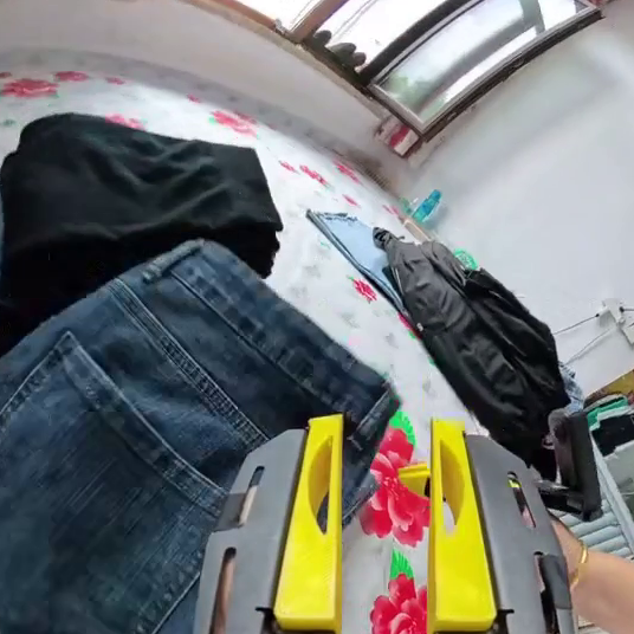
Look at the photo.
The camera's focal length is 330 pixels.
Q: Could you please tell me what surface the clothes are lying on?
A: A white floral-patterned sheet or covering.
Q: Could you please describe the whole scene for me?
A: A gripper with yellow jaws reaches over a white surface printed with red flowers and green leaves. Dark blue denim and a folded black garment lie on the left, while another dark garment and some light blue fabric lie farther back on the right. Pale walls and a window are visible behind, and part of a person's arm shows at the lower right.
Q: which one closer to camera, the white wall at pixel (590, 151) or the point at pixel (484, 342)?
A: The point at pixel (484, 342).
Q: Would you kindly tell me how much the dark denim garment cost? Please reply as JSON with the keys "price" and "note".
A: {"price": null, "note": "The photo does not show what the garment cost, so I can't tell."}
